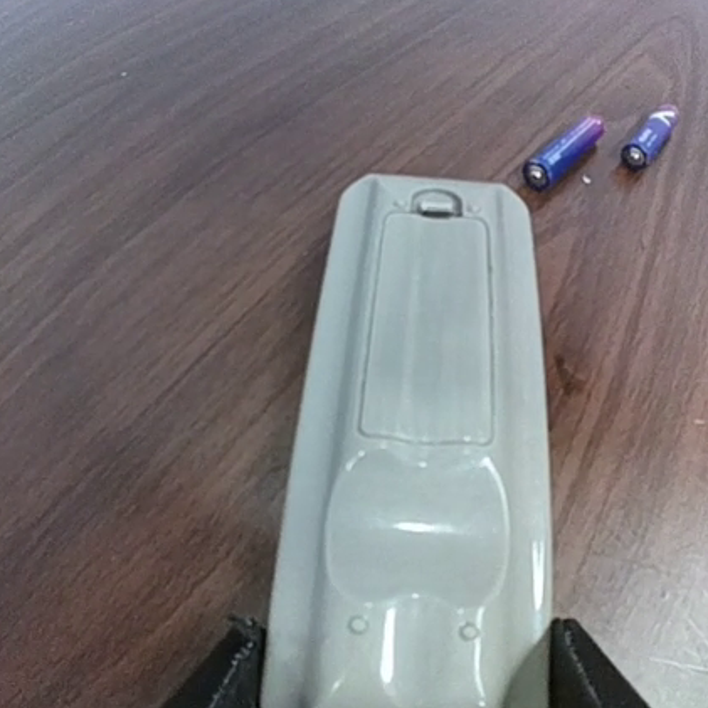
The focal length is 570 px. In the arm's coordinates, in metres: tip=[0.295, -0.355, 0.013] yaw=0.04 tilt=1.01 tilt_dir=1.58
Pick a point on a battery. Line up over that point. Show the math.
Battery: pixel (559, 157)
Where the gripper would land: (405, 651)
Gap right in the image ≈ 0.048 m
Gap up in the image ≈ 0.137 m
Image right, in the arm's axes = (cos(yaw), sin(yaw)) = (cos(0.04), sin(0.04)) = (0.999, 0.040)
Image up, in the arm's axes = (-sin(yaw), cos(yaw)) = (-0.040, 0.999)
Move = gap right * image right + gap up * image up = 0.048 * (0.999, 0.040) + 0.137 * (-0.040, 0.999) = (0.042, 0.139) m
Target = tip + move = (0.295, -0.355) + (0.042, 0.139) = (0.337, -0.216) m
Distance to move = sqrt(0.042^2 + 0.139^2) = 0.145 m
Already lined up (within 0.02 m)? 0.145 >= 0.02, so no
